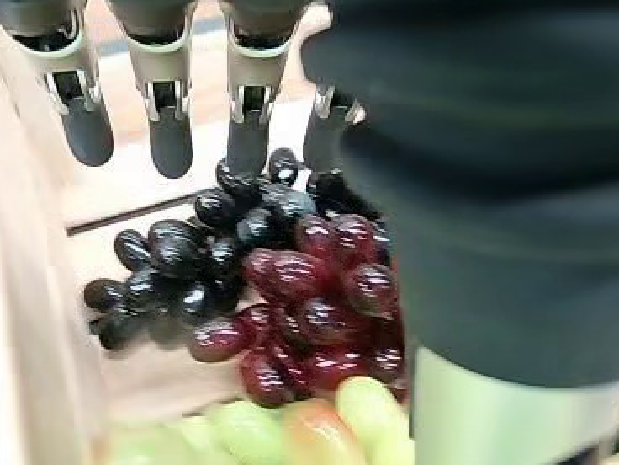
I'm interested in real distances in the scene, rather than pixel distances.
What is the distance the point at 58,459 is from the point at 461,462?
102 millimetres

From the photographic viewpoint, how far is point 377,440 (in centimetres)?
15.9

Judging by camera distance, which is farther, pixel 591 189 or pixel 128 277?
pixel 128 277

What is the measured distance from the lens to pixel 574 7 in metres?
0.048

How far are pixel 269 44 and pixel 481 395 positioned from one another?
119mm

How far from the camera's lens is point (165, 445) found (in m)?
0.111

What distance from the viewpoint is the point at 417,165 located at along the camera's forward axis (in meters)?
0.059

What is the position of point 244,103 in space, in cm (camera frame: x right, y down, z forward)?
(-2.1, -4.0, 17.6)

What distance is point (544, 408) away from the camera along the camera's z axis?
2.52 inches

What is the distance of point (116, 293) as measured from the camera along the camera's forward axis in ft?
0.814

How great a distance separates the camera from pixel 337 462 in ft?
0.501

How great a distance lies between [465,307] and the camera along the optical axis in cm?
6.2

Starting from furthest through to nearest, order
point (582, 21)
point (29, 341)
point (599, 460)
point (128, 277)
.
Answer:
1. point (128, 277)
2. point (29, 341)
3. point (599, 460)
4. point (582, 21)

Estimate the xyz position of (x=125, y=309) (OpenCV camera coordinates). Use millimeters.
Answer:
(-89, 36, 244)

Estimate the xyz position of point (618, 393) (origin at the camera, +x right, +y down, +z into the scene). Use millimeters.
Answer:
(36, 19, 65)

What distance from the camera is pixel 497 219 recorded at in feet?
0.180

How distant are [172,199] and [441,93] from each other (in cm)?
26.4

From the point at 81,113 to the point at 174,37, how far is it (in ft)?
0.121

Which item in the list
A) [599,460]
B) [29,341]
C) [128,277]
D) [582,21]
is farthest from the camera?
[128,277]

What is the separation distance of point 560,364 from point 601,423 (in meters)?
0.012
